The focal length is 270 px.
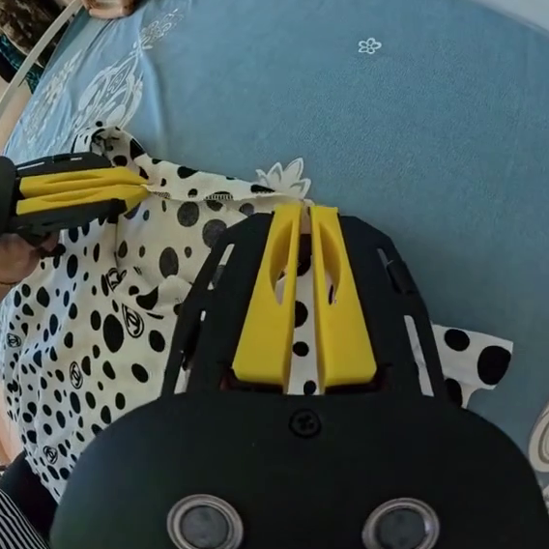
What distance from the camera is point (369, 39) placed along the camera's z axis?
0.183 meters

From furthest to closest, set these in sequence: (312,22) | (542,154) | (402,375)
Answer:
(312,22) > (542,154) > (402,375)

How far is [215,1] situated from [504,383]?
0.584 m

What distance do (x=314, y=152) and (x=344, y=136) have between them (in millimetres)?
28

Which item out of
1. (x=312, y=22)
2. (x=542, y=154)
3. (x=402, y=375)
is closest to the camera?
(x=402, y=375)

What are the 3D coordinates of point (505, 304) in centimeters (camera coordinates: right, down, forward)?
(15.6, 3.0, 14.5)

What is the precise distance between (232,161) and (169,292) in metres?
0.130

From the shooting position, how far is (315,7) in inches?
8.17

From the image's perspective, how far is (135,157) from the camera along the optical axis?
0.867 feet

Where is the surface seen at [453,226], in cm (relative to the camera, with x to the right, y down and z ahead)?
(12.5, -2.9, 16.0)

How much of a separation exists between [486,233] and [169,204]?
0.271 m

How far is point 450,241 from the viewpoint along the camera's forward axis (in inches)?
6.36

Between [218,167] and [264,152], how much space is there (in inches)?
1.87

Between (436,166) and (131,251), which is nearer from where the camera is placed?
(436,166)

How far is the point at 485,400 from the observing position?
0.484 ft

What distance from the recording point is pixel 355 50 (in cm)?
18.9

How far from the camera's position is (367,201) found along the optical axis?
7.28 inches

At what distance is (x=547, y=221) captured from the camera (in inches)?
5.13

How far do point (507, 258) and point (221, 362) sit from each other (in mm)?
192

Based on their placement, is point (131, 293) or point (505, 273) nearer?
point (505, 273)

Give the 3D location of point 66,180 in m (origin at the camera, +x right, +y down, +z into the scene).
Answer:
(-0.188, -0.071, 0.192)

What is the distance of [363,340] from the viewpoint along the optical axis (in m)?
0.070

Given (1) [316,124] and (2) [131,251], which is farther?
(2) [131,251]
